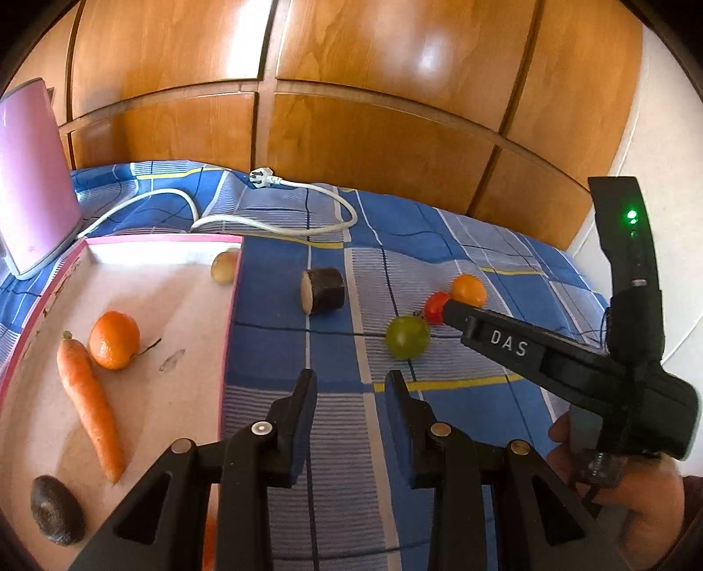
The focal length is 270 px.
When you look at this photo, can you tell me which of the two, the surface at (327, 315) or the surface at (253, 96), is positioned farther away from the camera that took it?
surface at (253, 96)
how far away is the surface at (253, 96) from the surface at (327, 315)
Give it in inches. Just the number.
12.8
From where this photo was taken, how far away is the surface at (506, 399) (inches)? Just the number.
7.4
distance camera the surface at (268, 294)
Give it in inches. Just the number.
8.5
